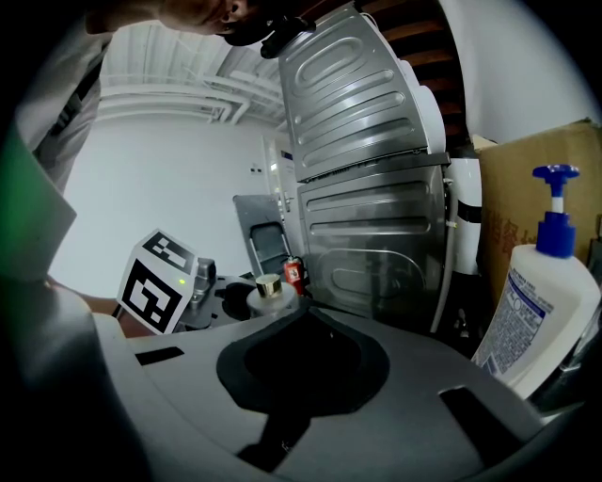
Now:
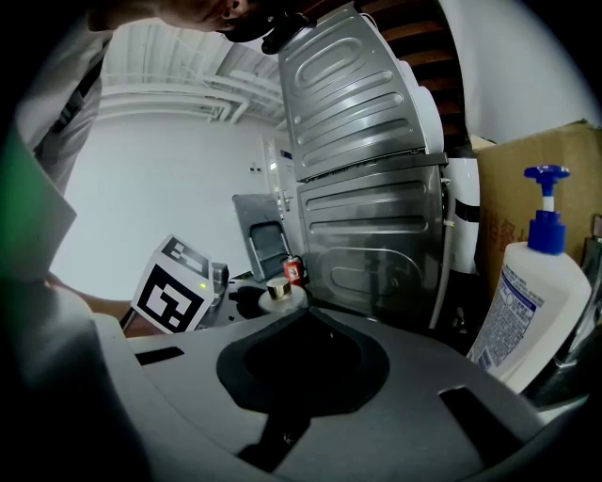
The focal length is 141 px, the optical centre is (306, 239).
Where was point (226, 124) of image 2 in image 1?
[226, 125]
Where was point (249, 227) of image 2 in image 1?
[250, 228]
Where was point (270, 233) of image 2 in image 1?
[270, 234]
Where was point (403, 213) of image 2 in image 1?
[405, 213]
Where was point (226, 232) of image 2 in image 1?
[226, 233]
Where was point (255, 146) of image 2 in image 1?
[255, 147]
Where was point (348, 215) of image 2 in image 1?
[349, 215]
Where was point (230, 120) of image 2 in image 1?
[231, 120]
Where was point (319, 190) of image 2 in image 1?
[319, 191]
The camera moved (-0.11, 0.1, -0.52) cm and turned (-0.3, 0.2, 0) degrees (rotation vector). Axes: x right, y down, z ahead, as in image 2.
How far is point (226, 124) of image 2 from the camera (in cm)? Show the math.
Same point in image 1: (226, 125)
Lens distortion: too large to triangulate
Depth by eye ≈ 148.8 cm
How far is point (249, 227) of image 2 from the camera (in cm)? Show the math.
Same point in image 1: (250, 228)
Lens distortion: small
Corrected for the turn = (250, 228) rotated by (0.3, -0.2, 0) degrees = (249, 227)
Disparity in x = 249 - 249 = 0 px, too small to triangulate
Depth by eye ≈ 162.1 cm
